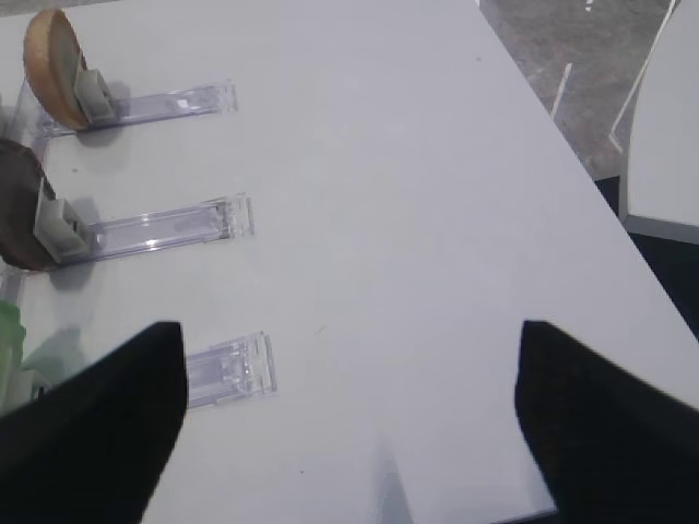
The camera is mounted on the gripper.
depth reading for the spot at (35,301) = 37.3 cm
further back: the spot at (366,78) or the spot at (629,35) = The spot at (629,35)
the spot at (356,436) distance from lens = 31.1 cm
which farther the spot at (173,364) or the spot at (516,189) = The spot at (516,189)
